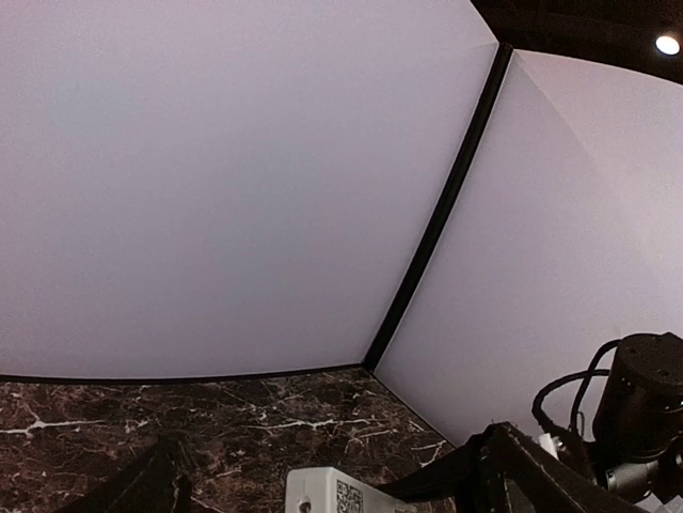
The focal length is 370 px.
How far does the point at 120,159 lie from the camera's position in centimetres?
42.2

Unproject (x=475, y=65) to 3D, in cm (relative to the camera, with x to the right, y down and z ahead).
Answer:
(35.3, -47.5, 77.5)

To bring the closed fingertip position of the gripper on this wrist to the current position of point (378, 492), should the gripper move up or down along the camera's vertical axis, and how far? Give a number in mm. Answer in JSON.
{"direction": "down", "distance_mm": 63}

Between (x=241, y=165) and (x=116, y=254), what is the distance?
0.23 meters

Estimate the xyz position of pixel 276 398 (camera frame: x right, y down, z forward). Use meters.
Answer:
(-0.109, 0.273, 0.675)

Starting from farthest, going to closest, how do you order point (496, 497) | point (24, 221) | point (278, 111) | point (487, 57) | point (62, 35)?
point (487, 57), point (278, 111), point (24, 221), point (62, 35), point (496, 497)

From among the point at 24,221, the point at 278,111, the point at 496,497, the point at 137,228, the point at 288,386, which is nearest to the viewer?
the point at 496,497

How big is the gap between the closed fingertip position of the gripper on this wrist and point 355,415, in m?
0.68

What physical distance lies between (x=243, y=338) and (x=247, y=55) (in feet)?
1.65

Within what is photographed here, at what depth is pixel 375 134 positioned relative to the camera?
678mm

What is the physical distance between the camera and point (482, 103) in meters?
0.82

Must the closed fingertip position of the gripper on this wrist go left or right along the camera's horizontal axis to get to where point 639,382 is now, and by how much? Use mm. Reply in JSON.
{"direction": "right", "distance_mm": 156}

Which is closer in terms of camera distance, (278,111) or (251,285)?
(278,111)

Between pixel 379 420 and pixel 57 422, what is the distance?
61.1 centimetres

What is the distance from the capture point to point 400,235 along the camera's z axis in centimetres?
86.1

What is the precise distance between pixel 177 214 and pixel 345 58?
376 millimetres

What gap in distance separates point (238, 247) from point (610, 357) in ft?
2.44

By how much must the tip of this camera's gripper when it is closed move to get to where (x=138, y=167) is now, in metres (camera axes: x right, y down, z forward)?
(-0.268, -0.178, 0.350)

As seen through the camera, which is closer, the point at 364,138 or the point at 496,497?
the point at 496,497

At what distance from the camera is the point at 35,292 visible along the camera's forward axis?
1.323ft

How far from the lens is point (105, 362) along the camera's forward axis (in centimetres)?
51.4

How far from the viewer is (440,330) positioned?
87.7cm

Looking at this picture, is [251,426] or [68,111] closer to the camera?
[68,111]

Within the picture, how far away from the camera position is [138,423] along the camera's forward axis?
46.0cm

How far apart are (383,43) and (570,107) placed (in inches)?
18.17

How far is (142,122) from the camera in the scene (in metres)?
0.42

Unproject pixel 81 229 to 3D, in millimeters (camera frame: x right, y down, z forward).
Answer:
(-345, -39, 422)
